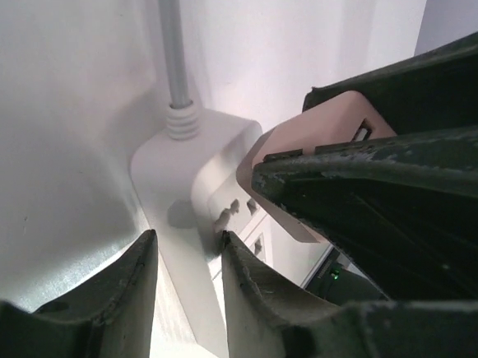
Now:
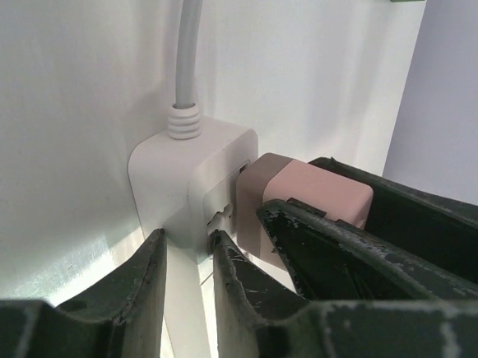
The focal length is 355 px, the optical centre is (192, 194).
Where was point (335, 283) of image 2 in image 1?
moved
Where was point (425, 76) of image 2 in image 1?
[446, 12]
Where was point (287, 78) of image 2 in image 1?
[241, 62]
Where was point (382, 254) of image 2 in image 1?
moved
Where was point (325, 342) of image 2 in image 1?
on the gripper
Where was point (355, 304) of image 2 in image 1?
on the gripper
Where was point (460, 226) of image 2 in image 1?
moved
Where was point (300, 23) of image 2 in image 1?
out of view
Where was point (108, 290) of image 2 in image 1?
on the gripper
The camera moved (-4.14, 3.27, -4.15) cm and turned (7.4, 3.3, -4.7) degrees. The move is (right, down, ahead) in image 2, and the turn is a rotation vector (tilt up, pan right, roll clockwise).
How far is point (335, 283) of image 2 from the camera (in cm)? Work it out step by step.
In image 1: it moved, so can't triangulate
Depth by eye ≈ 11.9 cm
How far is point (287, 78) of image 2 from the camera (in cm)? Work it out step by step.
In image 1: (241, 62)
Lens distortion: small
Corrected for the turn = (241, 62) rotated by (-7.4, -3.3, 4.7) degrees = (227, 116)
Parallax in x = 227 - 287 = -60 px
Pixels from centre = 227 - 192 = 35 px
Depth = (focal length · move right - pixels from centre · move ahead) / parallax = (355 · (-4.14) - 35 · (-4.15)) / (-60) = (-1469.7 - (-145.25)) / (-60) = -1324.45 / (-60) = 22.1 cm
